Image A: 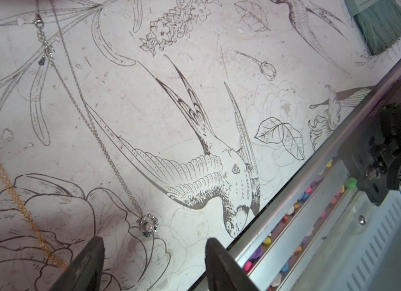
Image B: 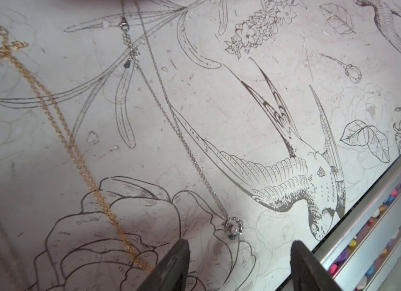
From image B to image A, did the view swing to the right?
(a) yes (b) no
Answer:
(a) yes
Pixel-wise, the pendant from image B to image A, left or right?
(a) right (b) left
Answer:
(b) left
